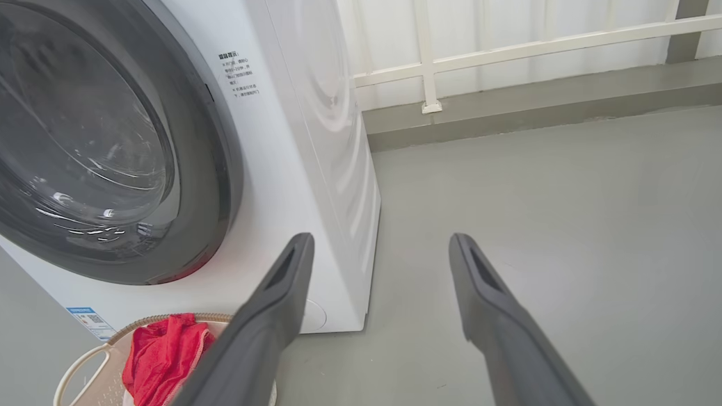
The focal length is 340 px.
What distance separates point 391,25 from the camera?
1.250m

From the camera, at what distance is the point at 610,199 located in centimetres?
79.9

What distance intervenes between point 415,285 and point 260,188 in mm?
412

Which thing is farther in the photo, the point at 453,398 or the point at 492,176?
the point at 492,176

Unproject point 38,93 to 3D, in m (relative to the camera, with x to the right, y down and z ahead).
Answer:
(-0.429, -0.146, 0.453)

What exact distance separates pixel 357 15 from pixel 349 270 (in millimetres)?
1029

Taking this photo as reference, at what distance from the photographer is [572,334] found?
21.52 inches

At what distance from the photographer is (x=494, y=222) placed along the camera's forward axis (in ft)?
2.709

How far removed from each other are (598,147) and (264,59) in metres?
1.027

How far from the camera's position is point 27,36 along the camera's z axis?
0.396m

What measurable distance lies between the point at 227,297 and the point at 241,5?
17.86 inches

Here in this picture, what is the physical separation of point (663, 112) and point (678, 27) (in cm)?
31.1

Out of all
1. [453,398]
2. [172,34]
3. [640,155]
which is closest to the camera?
[172,34]

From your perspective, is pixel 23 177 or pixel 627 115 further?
pixel 627 115

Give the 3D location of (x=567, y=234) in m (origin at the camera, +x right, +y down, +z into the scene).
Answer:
(0.459, 0.071, 0.738)

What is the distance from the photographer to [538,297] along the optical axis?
621 millimetres

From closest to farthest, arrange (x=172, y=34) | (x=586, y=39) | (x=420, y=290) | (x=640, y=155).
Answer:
(x=172, y=34) → (x=420, y=290) → (x=640, y=155) → (x=586, y=39)

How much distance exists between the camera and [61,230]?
0.533 meters

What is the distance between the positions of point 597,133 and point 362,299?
0.958 meters

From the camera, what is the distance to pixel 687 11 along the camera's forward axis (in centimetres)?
109.5

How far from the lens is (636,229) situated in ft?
2.301

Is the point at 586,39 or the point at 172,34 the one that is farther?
the point at 586,39

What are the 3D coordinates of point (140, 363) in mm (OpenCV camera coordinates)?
(-353, 256, 535)
